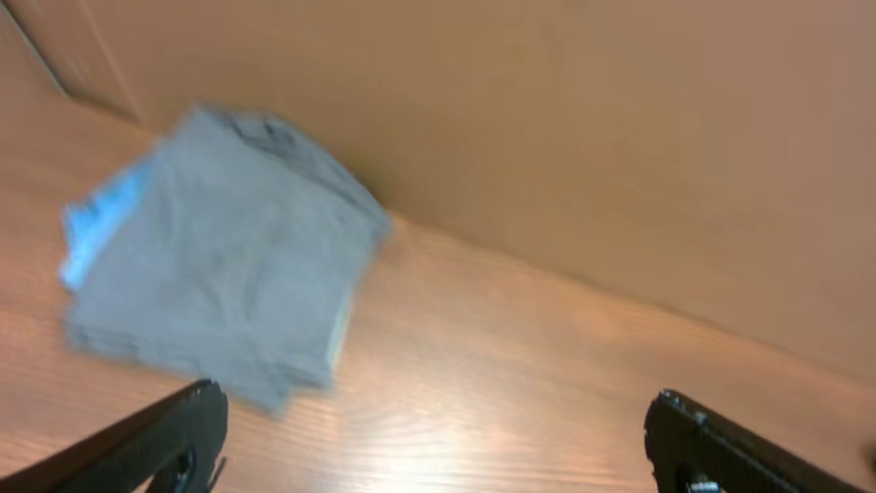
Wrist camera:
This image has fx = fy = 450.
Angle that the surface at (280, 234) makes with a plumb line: 77°
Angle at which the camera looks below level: 56°
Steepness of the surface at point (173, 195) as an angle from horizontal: 30°
